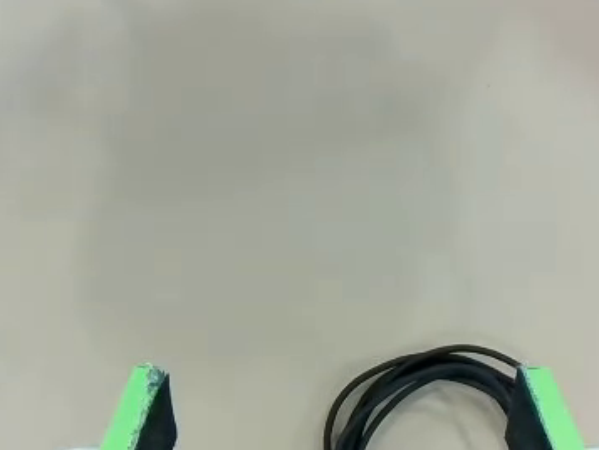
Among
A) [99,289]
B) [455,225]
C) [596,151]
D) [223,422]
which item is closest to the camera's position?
[223,422]

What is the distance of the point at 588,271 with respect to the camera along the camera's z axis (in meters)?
0.385

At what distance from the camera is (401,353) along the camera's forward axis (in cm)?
35.6

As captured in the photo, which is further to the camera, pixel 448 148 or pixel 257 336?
pixel 448 148

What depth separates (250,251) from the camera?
1.230 feet

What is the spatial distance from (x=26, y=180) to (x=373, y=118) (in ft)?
0.805

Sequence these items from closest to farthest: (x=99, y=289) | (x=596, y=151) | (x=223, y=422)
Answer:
(x=223, y=422)
(x=99, y=289)
(x=596, y=151)

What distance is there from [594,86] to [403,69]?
16.6 cm

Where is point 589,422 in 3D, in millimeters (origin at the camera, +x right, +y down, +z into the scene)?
(187, 128, 345)

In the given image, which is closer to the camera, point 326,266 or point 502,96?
point 326,266

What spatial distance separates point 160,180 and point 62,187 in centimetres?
6.7

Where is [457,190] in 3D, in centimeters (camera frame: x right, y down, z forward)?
(10.7, -2.4, 40.1)

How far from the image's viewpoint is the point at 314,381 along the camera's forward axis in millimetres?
346

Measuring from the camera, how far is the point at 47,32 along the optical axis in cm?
43.2

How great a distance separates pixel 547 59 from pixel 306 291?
280mm

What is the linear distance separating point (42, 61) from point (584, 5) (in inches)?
18.37

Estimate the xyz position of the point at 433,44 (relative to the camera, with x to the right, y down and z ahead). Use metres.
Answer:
(0.104, -0.141, 0.449)

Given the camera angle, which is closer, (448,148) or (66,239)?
(66,239)

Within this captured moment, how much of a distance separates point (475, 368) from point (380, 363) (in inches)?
2.26

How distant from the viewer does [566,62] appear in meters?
0.455

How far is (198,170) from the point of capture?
39.3 centimetres

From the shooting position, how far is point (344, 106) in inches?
16.54

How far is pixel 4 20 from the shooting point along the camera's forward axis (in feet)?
1.429
